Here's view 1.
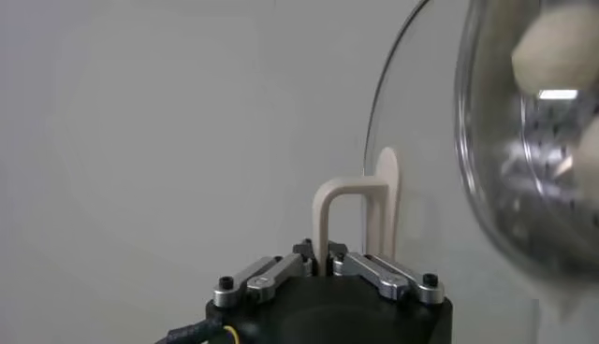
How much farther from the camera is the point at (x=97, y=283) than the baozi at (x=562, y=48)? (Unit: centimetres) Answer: 39.4 centimeters.
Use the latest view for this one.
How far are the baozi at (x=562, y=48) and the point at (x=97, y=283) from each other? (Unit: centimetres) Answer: 81.6 centimeters.
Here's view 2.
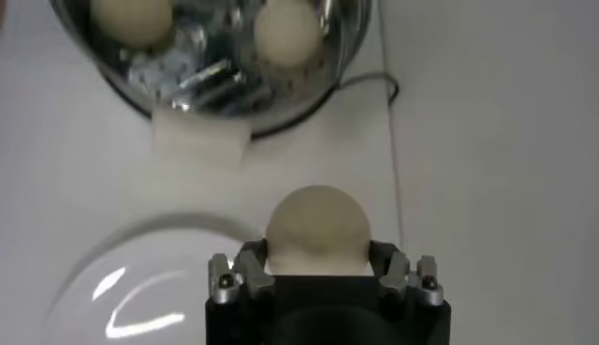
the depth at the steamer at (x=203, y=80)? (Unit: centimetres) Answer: 34.0 centimeters.
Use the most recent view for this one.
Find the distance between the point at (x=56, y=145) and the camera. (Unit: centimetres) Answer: 42.8 centimeters.
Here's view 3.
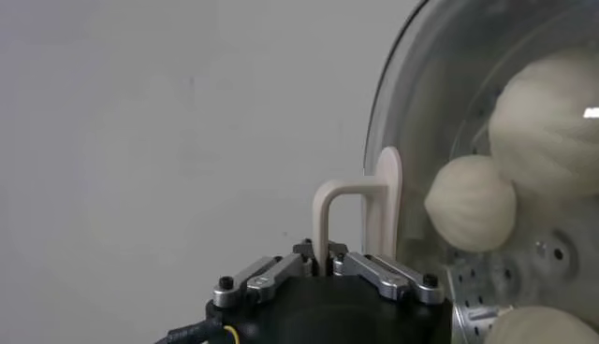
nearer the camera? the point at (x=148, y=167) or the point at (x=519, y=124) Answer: The point at (x=519, y=124).
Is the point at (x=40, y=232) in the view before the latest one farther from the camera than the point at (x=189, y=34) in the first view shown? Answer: No.
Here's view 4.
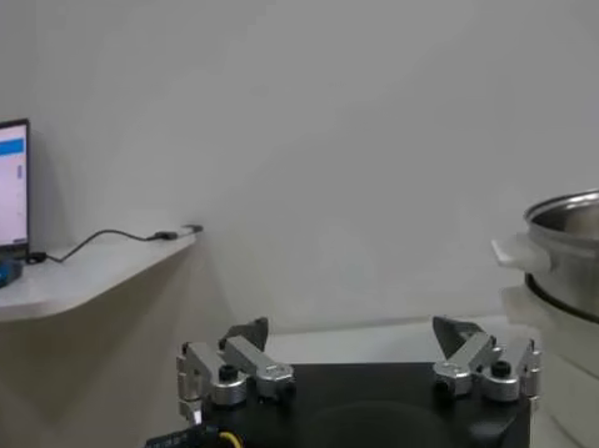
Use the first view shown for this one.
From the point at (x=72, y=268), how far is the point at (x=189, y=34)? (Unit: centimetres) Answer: 53.5 centimeters.
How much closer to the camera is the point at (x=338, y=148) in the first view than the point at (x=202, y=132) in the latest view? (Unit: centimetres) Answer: 20.9 centimeters.
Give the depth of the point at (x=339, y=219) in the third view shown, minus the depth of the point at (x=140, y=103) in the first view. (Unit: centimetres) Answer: -7.8 centimeters.
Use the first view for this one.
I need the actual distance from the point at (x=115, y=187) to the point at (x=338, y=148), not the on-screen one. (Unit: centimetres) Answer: 43.3 centimeters.
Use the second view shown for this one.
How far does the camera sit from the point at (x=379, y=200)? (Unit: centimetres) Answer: 51.0 centimeters.
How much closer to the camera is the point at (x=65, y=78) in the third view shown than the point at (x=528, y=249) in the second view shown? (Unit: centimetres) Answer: 10.2 centimeters.
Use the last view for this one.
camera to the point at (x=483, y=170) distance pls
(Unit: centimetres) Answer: 65.0 centimeters.
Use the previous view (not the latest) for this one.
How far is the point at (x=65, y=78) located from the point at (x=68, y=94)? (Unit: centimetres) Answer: 2.3 centimeters.
